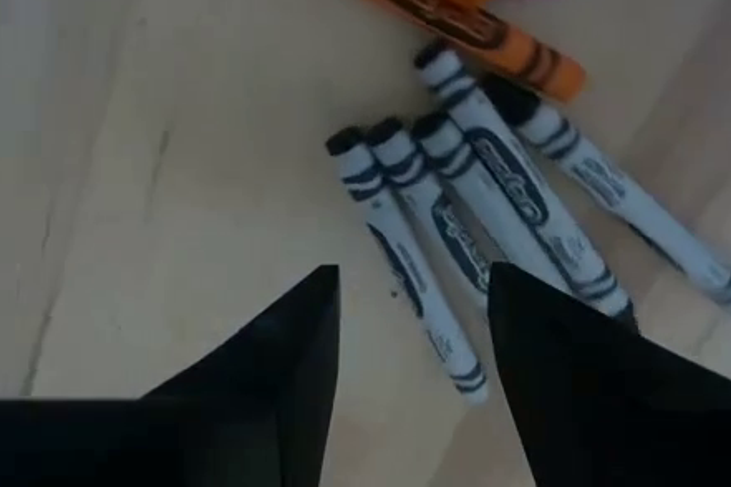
<question>The white crayons near [493, 216] sits on which side of the fingers, left or right?</question>
<answer>right</answer>
<question>tcp to the white crayons near [493, 216] along the approach axis, how far</question>
<answer>1.8cm</answer>
